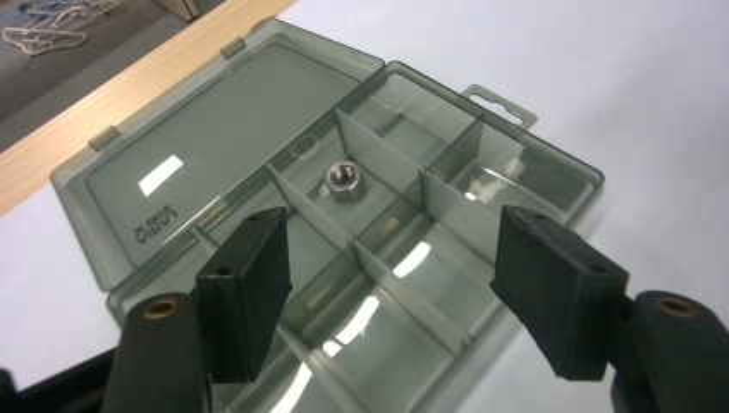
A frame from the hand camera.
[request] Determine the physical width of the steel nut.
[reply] The steel nut: about 2.0cm.
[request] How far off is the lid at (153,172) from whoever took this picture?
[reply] The depth is 24.3cm.
